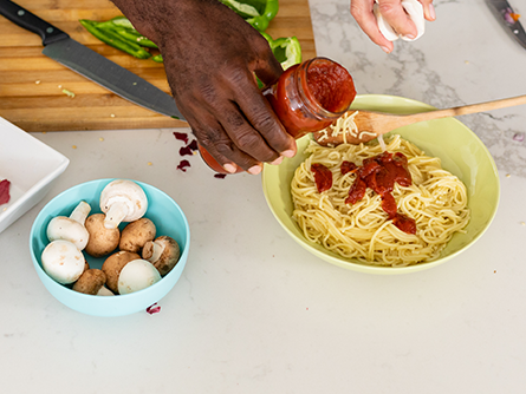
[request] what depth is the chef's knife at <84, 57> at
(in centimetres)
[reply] The depth is 105.4 cm.
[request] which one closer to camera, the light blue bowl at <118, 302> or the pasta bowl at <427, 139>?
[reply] The light blue bowl is the nearer one.
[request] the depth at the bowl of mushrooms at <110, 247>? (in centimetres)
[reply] 90.4 cm from the camera.
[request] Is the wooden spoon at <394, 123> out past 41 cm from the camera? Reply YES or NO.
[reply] YES
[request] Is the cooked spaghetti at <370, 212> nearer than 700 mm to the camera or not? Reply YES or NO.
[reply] NO
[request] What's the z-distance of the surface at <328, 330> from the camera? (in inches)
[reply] 36.0 in from the camera.
